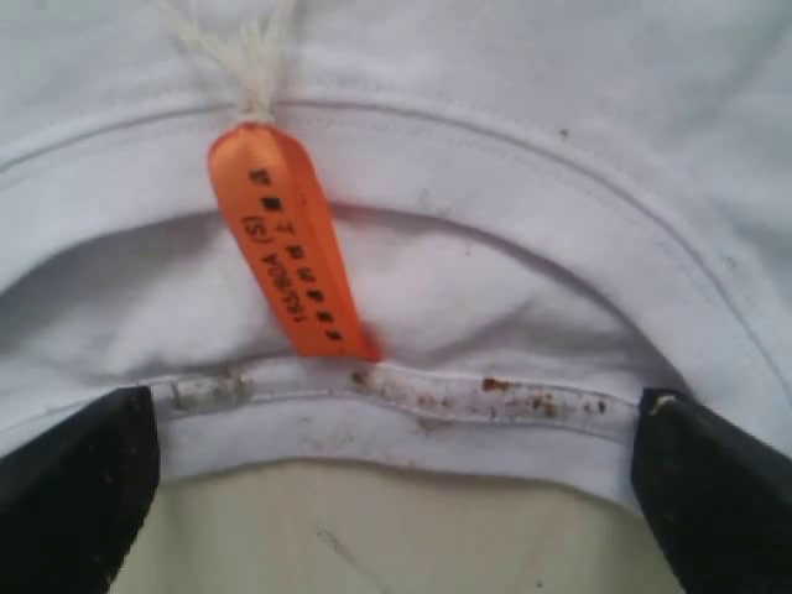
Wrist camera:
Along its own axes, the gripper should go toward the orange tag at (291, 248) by 20 mm to the left and 37 mm up.
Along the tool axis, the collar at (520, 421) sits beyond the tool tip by 11 mm.
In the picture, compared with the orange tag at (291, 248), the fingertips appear lower.
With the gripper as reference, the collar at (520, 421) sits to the right.
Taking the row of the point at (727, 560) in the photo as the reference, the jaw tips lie above it.
